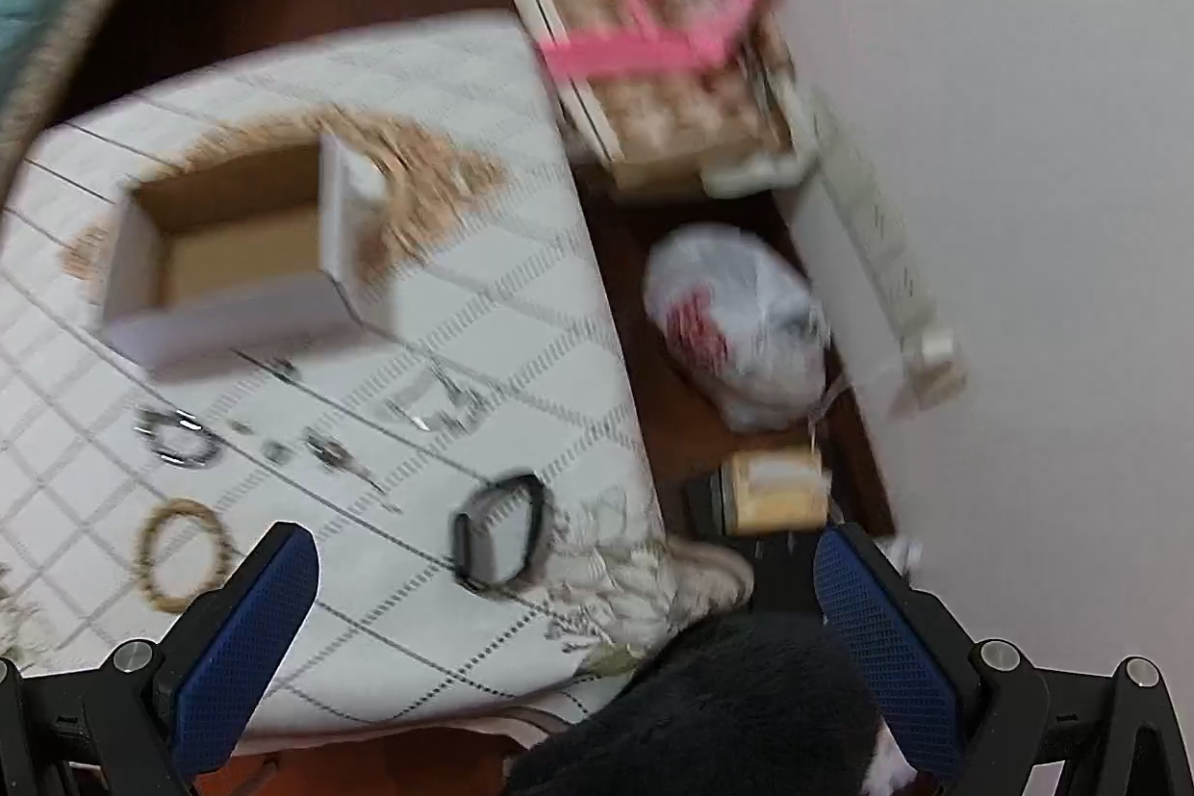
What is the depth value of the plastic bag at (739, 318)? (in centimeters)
~70.3 cm
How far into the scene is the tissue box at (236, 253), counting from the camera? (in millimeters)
~392 mm
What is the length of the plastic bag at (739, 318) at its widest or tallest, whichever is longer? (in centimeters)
~32.5 cm
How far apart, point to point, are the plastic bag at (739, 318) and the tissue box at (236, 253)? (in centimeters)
~55.5 cm
